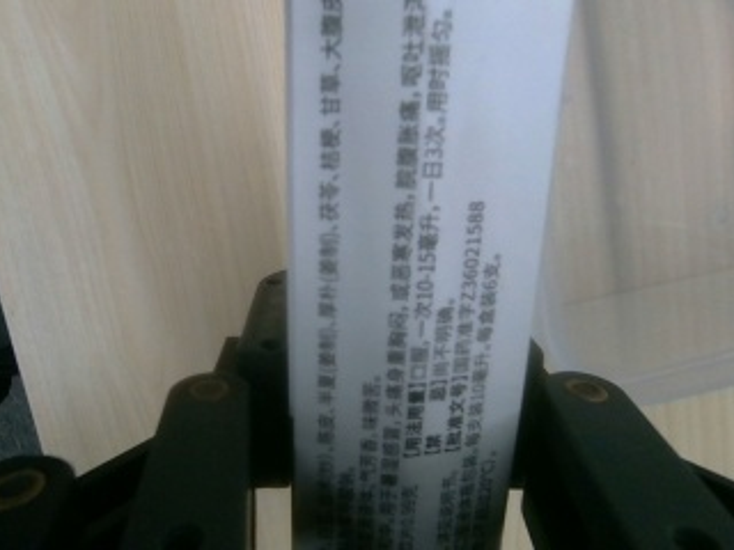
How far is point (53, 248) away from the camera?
8.78 inches

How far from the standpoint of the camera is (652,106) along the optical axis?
0.265 meters

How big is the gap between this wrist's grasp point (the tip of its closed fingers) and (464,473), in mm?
49

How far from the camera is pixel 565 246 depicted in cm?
27.0

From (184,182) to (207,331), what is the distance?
7.4 centimetres

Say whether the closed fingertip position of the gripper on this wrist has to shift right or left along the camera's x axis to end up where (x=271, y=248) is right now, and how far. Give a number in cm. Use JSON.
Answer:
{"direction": "left", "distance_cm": 4.5}

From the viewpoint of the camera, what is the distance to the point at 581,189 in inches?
10.48

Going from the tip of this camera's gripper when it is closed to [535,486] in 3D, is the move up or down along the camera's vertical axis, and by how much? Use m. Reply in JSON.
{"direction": "down", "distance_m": 0.024}

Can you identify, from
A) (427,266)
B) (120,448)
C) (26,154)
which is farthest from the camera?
(120,448)

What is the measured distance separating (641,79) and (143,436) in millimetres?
310

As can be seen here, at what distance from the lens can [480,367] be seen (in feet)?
0.221

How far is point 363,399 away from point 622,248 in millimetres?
252

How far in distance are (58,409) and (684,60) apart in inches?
14.16

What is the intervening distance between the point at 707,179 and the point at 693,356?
98 millimetres

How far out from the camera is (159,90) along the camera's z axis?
0.723ft

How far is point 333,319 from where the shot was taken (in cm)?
6.3

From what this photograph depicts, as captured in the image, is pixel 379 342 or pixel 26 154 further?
pixel 26 154

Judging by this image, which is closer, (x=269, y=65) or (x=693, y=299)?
(x=269, y=65)

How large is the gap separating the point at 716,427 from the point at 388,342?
0.326 metres

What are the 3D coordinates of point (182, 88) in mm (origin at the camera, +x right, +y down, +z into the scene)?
(-85, -86, 222)

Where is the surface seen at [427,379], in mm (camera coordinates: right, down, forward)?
(8, 14, 66)

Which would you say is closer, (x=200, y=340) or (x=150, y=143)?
(x=150, y=143)

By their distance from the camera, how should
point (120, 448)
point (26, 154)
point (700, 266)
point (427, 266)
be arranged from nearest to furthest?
point (427, 266) → point (26, 154) → point (120, 448) → point (700, 266)

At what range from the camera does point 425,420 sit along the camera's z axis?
6.8 centimetres

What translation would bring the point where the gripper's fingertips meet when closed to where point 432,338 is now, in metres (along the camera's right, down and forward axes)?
(0.010, 0.002, -0.048)

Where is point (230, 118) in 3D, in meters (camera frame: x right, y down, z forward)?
(-0.064, -0.074, 0.228)

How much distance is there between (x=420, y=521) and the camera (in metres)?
0.073
